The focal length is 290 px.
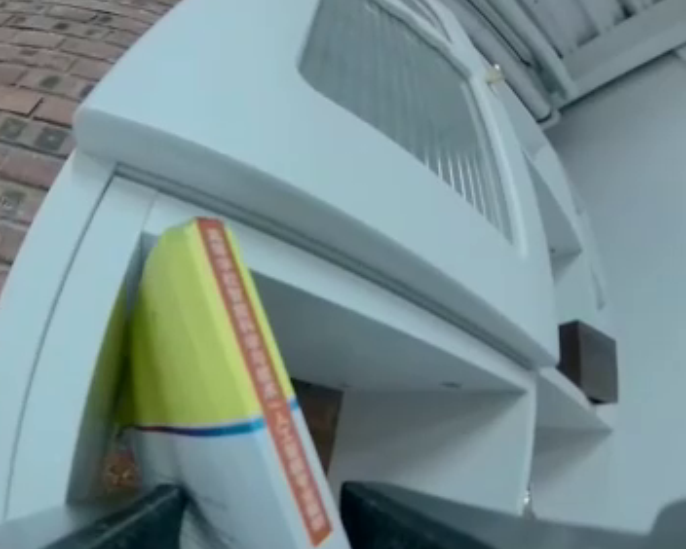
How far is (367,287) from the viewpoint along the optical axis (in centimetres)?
12.5

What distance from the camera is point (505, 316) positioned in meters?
0.162

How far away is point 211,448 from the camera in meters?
0.057

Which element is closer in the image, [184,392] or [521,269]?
[184,392]

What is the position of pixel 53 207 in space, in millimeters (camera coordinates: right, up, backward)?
(-80, 25, -60)

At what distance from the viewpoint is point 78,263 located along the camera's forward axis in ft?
0.200

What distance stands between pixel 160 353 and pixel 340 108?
4.73 inches

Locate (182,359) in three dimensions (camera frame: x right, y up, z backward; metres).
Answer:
(-0.040, -0.021, -0.064)

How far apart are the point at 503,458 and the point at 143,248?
0.263m

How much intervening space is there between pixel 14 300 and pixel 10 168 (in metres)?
0.457

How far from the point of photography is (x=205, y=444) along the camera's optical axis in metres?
0.058

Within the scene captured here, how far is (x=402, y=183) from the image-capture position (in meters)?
0.133

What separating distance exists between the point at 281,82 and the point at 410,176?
0.220 ft

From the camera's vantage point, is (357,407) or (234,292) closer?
(234,292)

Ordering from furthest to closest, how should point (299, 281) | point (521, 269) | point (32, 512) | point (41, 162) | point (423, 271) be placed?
point (41, 162) → point (521, 269) → point (423, 271) → point (299, 281) → point (32, 512)

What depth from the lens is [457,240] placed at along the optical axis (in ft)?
0.484

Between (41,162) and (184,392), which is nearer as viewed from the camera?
(184,392)

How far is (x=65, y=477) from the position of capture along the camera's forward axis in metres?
0.040

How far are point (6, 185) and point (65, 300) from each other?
0.442 metres

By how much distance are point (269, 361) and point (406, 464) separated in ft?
0.846

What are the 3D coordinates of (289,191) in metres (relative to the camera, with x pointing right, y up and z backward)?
(-0.016, 0.027, -0.096)

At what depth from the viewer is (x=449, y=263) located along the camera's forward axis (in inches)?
5.38

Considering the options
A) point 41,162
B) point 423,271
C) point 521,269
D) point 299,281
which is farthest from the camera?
point 41,162
